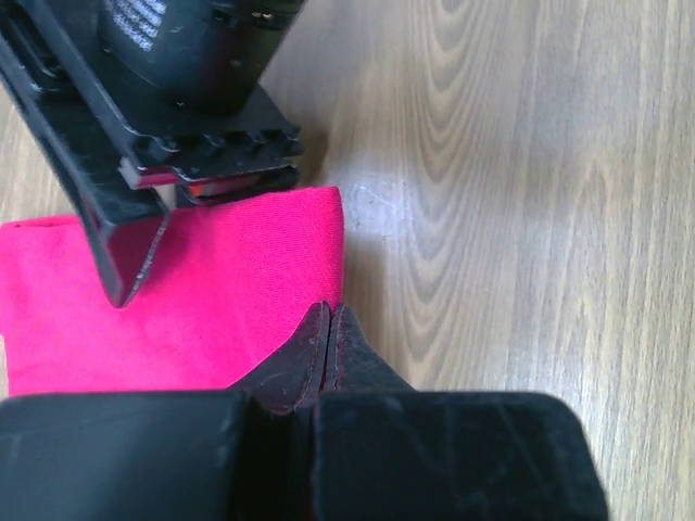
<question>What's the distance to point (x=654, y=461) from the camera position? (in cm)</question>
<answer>19.3</answer>
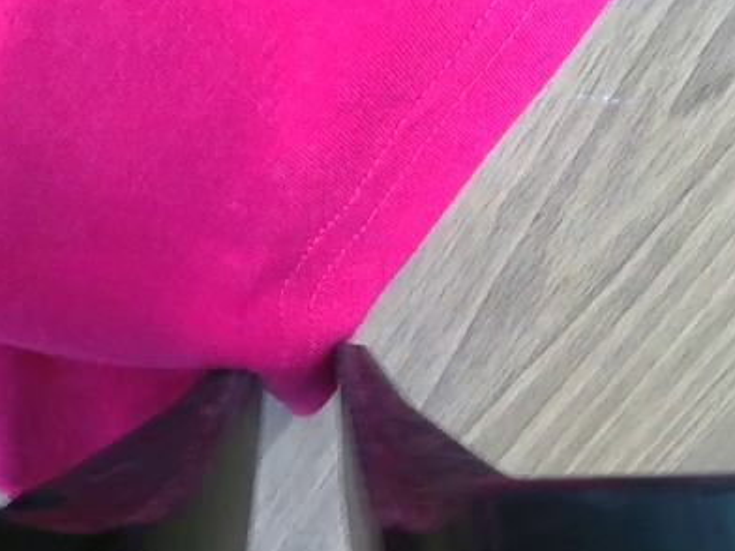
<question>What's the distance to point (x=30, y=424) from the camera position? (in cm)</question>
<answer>12.5</answer>
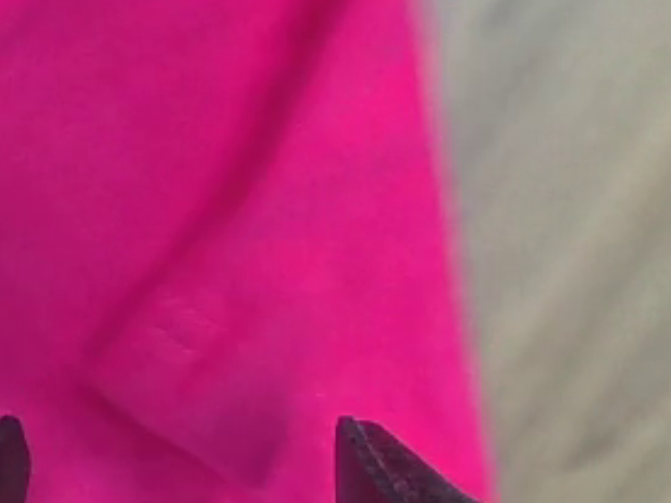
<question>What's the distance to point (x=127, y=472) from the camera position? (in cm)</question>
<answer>16.9</answer>
